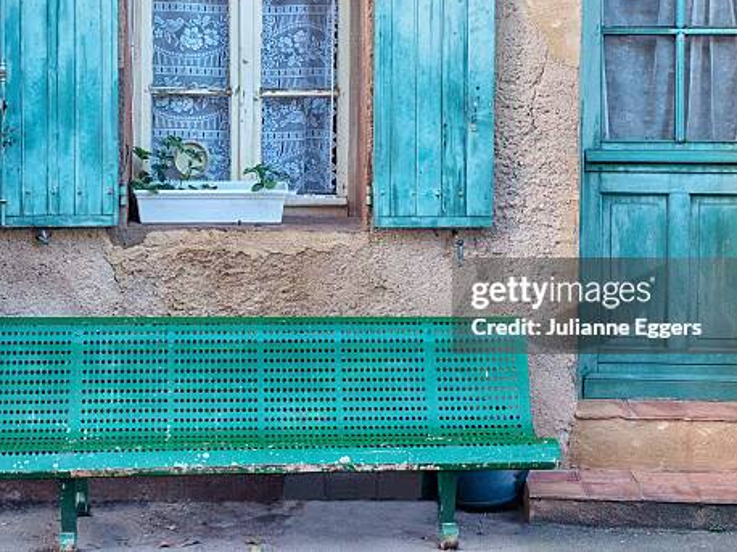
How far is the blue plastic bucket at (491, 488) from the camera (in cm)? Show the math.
Edge pixels: (457, 490), (523, 490)
Actual size: about 25.2 cm
Apparent size = 523 - 457 = 66 px
Focal length: about 1370 px
Distance from the camera = focal length * actual size / apparent size = 1370 * 25.2 / 66 = 523.1 cm
